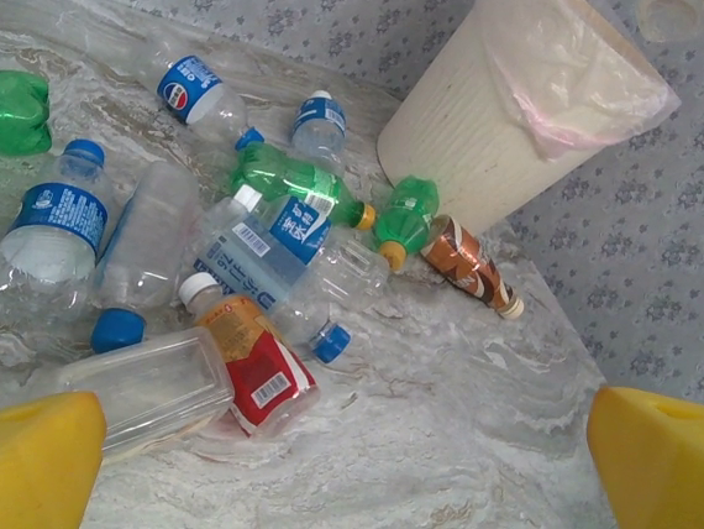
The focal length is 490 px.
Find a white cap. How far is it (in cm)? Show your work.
Location: (200, 281)
Edges: (179, 296), (211, 276)
Size in pixels = √((211 − 179)² + (296 − 276)²) = 38 px
True size ≈ 2.9 cm
Distance = focal length × true size ÷ size in pixels = 490 × 2.9 ÷ 38 = 37.4 cm
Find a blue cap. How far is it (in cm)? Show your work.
Location: (117, 328)
Edges: (93, 331), (143, 331)
Size in pixels = 143 − 93 = 50 px
True size ≈ 3.0 cm
Distance = focal length × true size ÷ size in pixels = 490 × 3.0 ÷ 50 = 29.4 cm
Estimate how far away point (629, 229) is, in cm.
75.6
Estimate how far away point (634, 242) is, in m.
0.749
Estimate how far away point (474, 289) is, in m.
0.601
